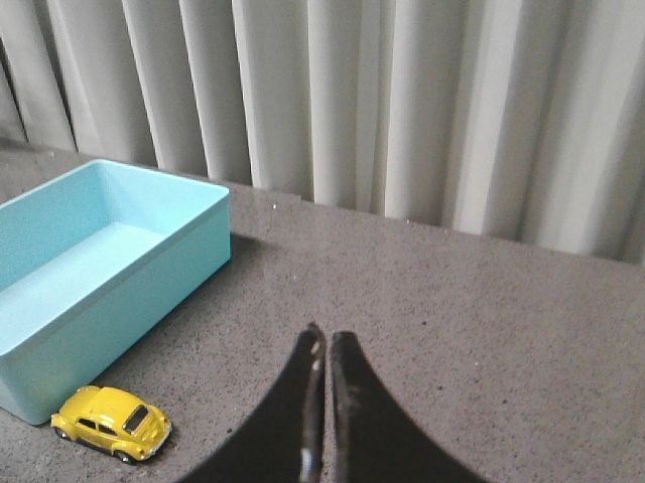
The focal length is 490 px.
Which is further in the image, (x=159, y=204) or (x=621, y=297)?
(x=159, y=204)

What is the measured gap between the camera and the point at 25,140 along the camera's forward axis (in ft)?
3.52

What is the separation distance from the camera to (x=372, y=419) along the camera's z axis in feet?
0.25

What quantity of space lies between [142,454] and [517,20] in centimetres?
56.7

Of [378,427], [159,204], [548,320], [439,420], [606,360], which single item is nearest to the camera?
[378,427]

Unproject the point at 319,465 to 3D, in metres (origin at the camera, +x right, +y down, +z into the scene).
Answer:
(-0.001, 0.045, 0.096)

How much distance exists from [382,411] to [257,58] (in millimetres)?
682

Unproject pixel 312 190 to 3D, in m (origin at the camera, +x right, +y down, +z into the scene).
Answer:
(-0.023, -0.067, 0.817)

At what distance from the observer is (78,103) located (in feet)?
3.12

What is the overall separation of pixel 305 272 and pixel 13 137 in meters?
0.82

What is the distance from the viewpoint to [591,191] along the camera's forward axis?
61.7cm

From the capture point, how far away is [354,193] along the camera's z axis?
2.569 feet

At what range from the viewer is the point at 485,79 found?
0.60 meters

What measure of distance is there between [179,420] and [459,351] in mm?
285

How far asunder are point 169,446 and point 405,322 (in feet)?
0.89

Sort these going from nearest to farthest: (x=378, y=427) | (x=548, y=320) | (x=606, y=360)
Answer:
(x=378, y=427), (x=606, y=360), (x=548, y=320)

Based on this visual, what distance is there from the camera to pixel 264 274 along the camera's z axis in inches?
25.30

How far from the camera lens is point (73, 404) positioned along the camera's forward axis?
0.45m

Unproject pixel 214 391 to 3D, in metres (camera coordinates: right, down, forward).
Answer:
(-0.110, 0.158, 0.486)

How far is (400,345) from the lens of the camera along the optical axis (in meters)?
0.53

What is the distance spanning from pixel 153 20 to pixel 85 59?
0.578ft

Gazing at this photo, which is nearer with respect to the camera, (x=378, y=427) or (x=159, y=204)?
(x=378, y=427)

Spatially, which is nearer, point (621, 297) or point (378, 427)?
point (378, 427)
